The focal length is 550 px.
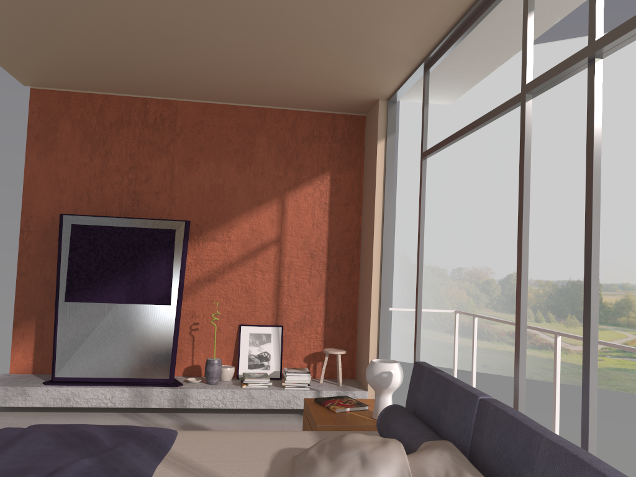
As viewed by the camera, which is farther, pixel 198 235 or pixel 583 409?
pixel 198 235

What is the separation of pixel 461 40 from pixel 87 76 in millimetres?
3472

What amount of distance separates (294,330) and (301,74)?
2.62 meters

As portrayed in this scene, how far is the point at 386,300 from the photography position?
17.7ft

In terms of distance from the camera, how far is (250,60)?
4623 mm

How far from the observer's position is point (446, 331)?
22209 mm

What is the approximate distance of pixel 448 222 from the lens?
2246cm

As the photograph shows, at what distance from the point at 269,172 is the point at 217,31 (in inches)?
79.1

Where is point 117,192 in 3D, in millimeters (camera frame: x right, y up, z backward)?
(-2062, 476, -5669)

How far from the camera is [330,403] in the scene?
351 cm

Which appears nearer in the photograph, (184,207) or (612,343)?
(612,343)

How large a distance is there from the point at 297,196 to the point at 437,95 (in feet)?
5.81

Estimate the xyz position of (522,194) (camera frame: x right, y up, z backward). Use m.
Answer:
(1.03, 0.22, -2.78)

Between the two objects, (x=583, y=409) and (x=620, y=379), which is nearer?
(x=583, y=409)

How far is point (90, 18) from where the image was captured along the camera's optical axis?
3.94 meters

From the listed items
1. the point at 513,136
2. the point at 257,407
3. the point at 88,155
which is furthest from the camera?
the point at 513,136

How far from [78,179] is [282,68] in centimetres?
246

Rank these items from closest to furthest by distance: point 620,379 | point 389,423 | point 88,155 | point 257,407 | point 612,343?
point 389,423 < point 612,343 < point 257,407 < point 88,155 < point 620,379

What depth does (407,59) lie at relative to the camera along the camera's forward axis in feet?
14.6

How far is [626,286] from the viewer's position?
1901cm

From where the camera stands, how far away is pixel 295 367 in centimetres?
560

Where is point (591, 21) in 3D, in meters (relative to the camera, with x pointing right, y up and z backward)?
(1.16, 0.92, -2.34)

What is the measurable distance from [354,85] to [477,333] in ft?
59.6
